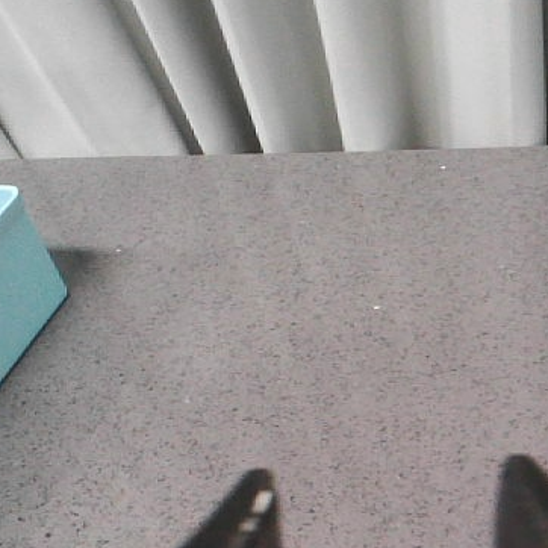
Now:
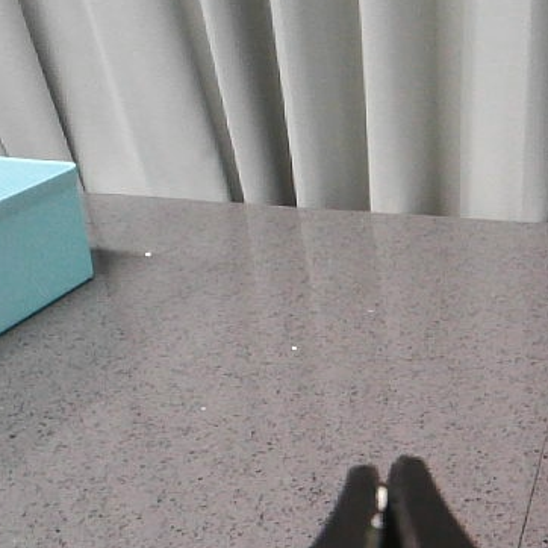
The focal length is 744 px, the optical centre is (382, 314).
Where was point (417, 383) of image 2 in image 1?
[445, 407]
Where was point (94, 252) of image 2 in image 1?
[58, 255]
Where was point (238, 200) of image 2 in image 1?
[195, 151]
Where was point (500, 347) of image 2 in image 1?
[521, 344]
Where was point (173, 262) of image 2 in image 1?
[148, 260]
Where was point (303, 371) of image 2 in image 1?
[324, 405]
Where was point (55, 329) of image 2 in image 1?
[49, 376]
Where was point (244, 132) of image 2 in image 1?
[187, 80]
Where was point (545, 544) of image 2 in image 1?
out of view
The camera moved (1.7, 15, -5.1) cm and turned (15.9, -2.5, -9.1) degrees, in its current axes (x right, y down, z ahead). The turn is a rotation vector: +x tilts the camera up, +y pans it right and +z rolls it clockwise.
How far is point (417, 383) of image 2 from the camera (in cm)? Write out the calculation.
Match in image 1: (445, 407)
Lens distortion: small
With the camera's turn undone = (445, 407) rotated by (-15.9, 2.5, 9.1) degrees = (450, 643)
Parallax in y = 643 - 383 = 260 px
Pixels from centre = 643 - 314 = 329 px
Depth = (focal length * move down - pixels from centre * move ahead) / parallax = (744 * 15 - 329 * (-5.1)) / 260 = (11160 - (-1677.9)) / 260 = 12837.9 / 260 = 49.4 cm
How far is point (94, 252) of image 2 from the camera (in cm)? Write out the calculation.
Match in image 1: (58, 255)
Lens distortion: small
With the camera's turn undone = (58, 255) rotated by (-15.9, 2.5, 9.1) degrees = (91, 414)
Parallax in y = 414 - 252 = 162 px
Pixels from centre = 414 - 314 = 100 px
Depth = (focal length * move down - pixels from centre * move ahead) / parallax = (744 * 15 - 100 * (-5.1)) / 162 = (11160 - (-510)) / 162 = 11670 / 162 = 72.0 cm
